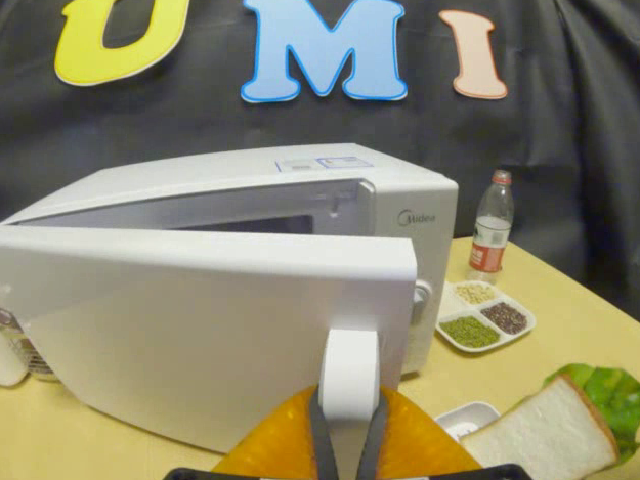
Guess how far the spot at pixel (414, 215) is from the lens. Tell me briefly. Approximately 10.1 inches.
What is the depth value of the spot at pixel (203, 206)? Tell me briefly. Close to 9.4 inches.
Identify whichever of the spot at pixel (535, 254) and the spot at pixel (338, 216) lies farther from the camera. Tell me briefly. The spot at pixel (535, 254), it's more distant.
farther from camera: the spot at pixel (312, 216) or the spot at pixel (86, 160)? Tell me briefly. That would be the spot at pixel (86, 160).
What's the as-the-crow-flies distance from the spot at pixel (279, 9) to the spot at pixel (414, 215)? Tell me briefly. approx 24.1 inches
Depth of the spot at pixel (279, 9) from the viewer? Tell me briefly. Approximately 20.5 inches.
